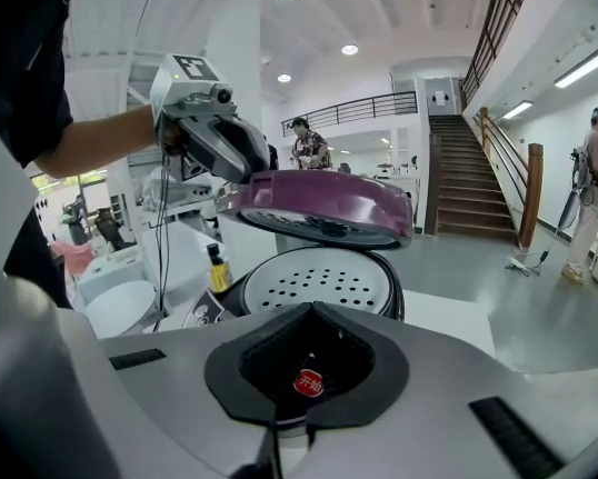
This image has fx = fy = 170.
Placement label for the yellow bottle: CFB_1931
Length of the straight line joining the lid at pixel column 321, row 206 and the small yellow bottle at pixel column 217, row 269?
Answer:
41.0 cm
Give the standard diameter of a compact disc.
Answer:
A standard compact disc is 120 millimetres in diameter.
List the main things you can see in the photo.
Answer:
There is a round appliance with a purple lid, a yellow bottle, a gripper, a staircase, railings and a few people.
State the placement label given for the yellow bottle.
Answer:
The placement label for the yellow bottle is CFB_1931.
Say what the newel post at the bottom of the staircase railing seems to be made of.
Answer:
It seems to be made of wood.
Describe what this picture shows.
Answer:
A wide-angle view from a gripper shows an open round appliance with a raised purple lid in a bright indoor space, with people and a staircase in the background.
